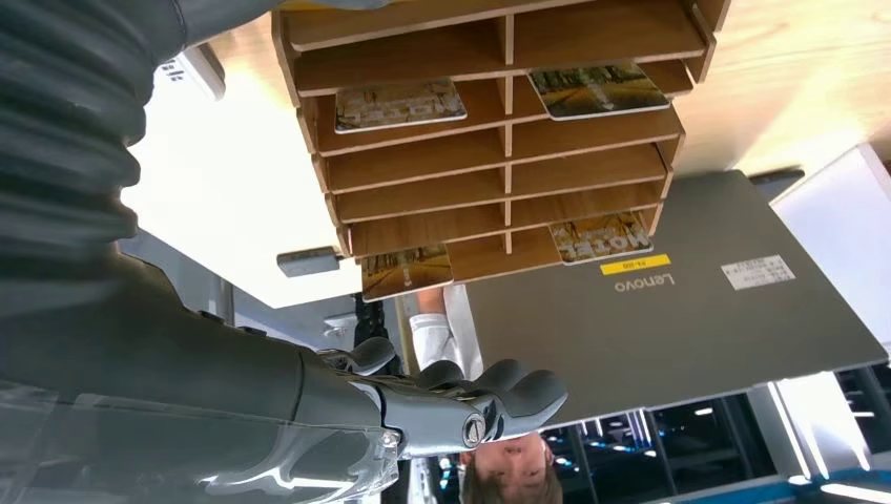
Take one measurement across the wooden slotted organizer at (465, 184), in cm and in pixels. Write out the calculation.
Real size ≈ 20.3 cm
Edge pixels: (306, 140), (682, 140)
Apparent size = 682 − 306 = 376 px
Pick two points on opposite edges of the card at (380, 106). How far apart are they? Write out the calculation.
Real size ≈ 5.1 cm
Edge pixels: (336, 112), (459, 97)
Apparent size = √((459 − 336)² + (112 − 97)²) = 124 px
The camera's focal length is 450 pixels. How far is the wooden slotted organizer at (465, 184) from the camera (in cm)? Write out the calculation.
Distance from the camera = focal length × real size / apparent size = 450 × 20.3 / 376 = 24.3 cm
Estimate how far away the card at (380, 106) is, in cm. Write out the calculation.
Distance from the camera = focal length × real size / apparent size = 450 × 5.1 / 124 = 18.5 cm
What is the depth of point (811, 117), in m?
0.445
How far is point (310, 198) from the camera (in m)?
0.433
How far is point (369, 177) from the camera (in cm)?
23.8
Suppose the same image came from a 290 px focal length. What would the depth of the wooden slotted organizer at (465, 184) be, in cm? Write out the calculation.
Distance from the camera = focal length × real size / apparent size = 290 × 20.3 / 376 = 15.7 cm
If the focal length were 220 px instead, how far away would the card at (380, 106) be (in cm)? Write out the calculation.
Distance from the camera = focal length × real size / apparent size = 220 × 5.1 / 124 = 9.0 cm
